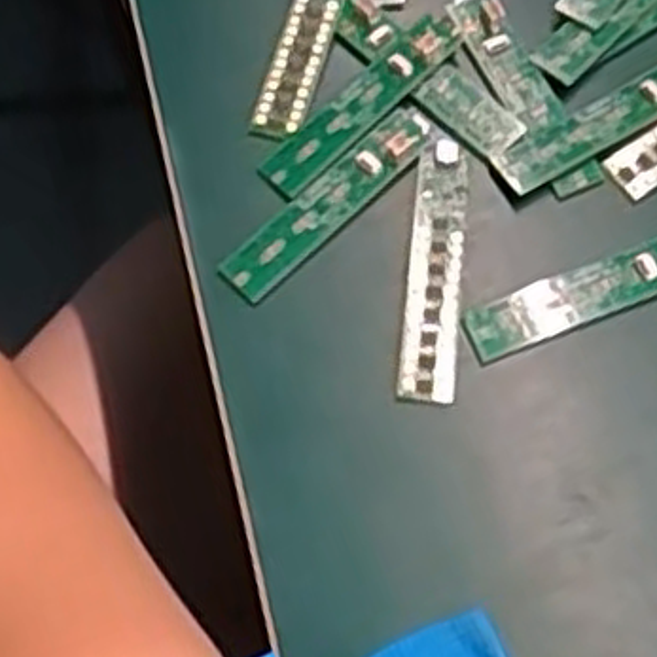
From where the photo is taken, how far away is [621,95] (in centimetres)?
41.4

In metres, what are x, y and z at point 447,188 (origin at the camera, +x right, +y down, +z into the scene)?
(0.039, -0.046, 0.401)

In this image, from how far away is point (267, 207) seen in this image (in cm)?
40.6

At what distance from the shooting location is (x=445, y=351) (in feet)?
1.26

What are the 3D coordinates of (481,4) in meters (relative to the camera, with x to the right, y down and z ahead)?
(0.054, -0.113, 0.427)

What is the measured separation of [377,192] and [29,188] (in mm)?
861

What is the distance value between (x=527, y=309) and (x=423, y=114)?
7.7 centimetres

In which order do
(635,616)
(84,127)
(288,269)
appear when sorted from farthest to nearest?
(84,127)
(288,269)
(635,616)

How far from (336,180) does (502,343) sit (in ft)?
0.25

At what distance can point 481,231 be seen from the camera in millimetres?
399

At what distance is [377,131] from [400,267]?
0.05 m

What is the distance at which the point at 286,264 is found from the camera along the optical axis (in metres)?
0.40

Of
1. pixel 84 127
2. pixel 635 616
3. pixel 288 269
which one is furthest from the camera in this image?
pixel 84 127

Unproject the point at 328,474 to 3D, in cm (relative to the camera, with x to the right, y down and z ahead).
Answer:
(0.0, 4.4, 37.3)

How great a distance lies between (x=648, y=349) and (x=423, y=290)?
0.236 ft

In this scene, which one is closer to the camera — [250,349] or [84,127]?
[250,349]

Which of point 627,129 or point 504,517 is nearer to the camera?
point 504,517

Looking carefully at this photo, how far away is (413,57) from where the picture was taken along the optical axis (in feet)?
1.37

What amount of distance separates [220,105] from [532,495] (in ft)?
0.56

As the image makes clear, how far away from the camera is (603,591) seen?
361 millimetres

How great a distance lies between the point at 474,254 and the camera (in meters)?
0.40

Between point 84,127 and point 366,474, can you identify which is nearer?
point 366,474

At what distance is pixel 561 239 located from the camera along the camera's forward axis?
40.0cm
